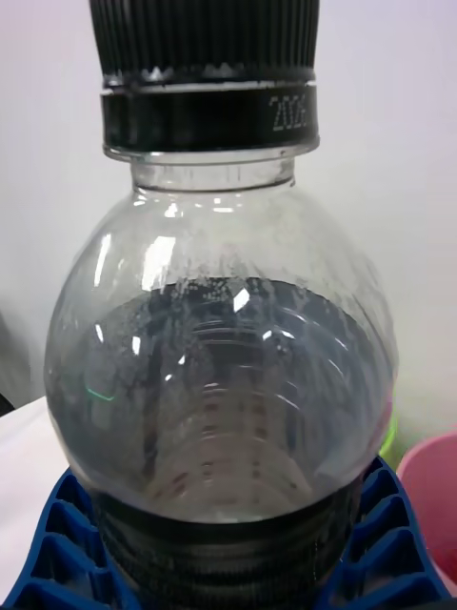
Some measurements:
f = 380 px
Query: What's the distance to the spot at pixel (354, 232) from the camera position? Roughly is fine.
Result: Depth: 40 centimetres.
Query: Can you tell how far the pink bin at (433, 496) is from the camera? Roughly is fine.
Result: I'd estimate 31 centimetres.
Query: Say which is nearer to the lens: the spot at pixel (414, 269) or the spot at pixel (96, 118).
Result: The spot at pixel (414, 269) is the nearer one.
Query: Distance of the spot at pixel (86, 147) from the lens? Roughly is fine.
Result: Somewhere near 71 centimetres.
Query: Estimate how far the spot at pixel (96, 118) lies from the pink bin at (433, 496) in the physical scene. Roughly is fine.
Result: It comes to 72 centimetres.
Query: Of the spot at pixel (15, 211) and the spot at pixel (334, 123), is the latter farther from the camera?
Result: nope
